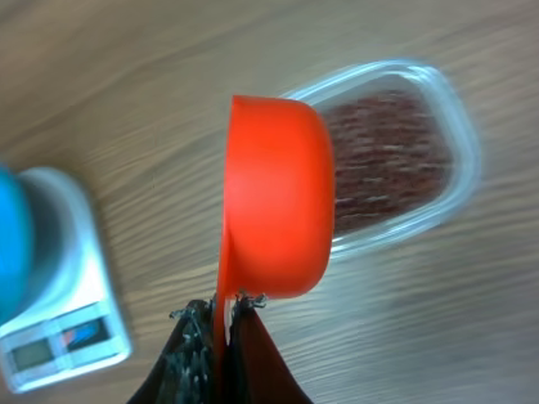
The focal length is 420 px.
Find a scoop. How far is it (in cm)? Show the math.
Location: (278, 185)
Edge pixels: (223, 230), (331, 238)
Size in pixels = √((331 − 223)² + (238 − 230)²) = 108 px
Physical size ≈ 2.8 cm
Distance = focal length × physical size / size in pixels = 420 × 2.8 / 108 = 10.9 cm
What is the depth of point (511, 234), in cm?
31.0
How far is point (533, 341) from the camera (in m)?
0.300
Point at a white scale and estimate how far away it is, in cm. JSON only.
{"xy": [63, 340], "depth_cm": 42.3}
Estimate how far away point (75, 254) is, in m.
0.409
